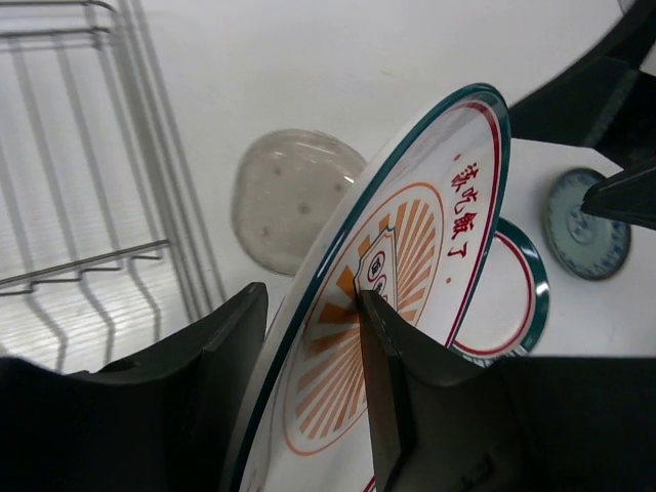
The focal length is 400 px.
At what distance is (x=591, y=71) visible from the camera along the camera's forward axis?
228mm

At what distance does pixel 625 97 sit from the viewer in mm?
239

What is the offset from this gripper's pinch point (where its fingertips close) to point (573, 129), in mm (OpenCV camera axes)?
(160, -92, 100)

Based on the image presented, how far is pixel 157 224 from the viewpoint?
1.157 ft

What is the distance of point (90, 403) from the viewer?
4.6 cm

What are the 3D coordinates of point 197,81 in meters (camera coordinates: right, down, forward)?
(-0.125, -0.161, 0.382)

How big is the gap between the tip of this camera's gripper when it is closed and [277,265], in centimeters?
23.7

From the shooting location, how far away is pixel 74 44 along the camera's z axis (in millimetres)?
349

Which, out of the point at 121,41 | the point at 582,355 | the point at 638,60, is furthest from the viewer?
the point at 582,355

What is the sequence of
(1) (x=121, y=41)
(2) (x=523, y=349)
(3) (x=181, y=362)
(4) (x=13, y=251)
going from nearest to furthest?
(3) (x=181, y=362)
(4) (x=13, y=251)
(1) (x=121, y=41)
(2) (x=523, y=349)

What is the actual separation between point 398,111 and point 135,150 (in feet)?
0.913

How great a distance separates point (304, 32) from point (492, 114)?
0.346 metres

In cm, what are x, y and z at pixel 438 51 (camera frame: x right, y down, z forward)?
(13.5, -24.2, 48.8)

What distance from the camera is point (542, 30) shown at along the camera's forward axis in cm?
55.9

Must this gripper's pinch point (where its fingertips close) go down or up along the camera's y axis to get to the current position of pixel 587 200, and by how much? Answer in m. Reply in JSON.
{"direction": "up", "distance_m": 0.038}

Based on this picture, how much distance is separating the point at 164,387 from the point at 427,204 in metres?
0.132

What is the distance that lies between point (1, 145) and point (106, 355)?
188 mm

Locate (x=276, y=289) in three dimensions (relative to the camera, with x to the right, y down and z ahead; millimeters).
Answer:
(-49, 37, 381)

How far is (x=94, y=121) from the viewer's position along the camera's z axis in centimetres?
34.6

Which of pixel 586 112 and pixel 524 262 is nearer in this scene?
pixel 586 112

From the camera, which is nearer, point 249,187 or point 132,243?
point 132,243

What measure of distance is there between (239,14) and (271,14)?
0.111ft

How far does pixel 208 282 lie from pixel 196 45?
229 mm

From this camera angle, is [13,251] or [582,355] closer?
[13,251]

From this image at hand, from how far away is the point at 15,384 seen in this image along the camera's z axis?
3.6 centimetres

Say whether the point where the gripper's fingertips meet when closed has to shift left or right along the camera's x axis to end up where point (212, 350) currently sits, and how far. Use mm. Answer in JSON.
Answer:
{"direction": "left", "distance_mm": 18}

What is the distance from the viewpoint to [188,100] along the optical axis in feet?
1.236
